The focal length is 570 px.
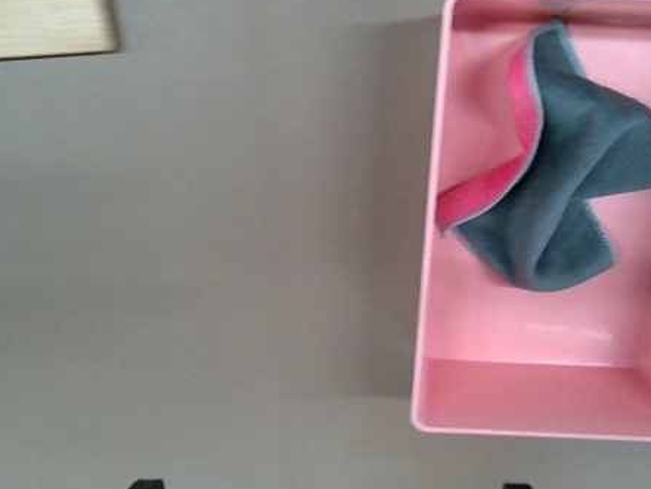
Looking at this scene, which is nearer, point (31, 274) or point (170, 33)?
point (170, 33)

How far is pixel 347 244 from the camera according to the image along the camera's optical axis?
508 mm

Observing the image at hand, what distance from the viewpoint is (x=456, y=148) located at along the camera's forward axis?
1.550 feet

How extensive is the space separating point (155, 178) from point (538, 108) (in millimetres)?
316

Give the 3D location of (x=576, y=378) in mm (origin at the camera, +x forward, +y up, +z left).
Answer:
(502, -124, -232)

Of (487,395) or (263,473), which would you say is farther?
(263,473)

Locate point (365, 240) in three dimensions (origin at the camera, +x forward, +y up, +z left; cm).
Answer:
(50.5, 0.3, -3.6)

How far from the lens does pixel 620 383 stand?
0.49m

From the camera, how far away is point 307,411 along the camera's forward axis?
0.57 meters

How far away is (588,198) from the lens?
466mm

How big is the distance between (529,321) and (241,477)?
1.124 ft

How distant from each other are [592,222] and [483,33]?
0.18 meters

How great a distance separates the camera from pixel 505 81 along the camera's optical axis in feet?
1.49

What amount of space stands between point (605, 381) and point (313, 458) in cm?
30.1

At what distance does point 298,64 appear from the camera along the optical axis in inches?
18.30

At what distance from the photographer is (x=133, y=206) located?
1.693 ft

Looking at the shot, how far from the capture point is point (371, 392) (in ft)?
1.81

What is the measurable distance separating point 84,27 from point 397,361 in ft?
1.25

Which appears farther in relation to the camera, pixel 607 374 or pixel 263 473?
pixel 263 473

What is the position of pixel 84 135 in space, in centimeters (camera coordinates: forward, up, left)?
(50.1, 9.0, 19.9)

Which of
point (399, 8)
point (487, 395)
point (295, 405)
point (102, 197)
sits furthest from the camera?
point (295, 405)

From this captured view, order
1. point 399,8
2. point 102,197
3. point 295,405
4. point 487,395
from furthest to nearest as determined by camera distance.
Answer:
1. point 295,405
2. point 102,197
3. point 487,395
4. point 399,8

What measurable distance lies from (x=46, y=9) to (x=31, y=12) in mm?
12
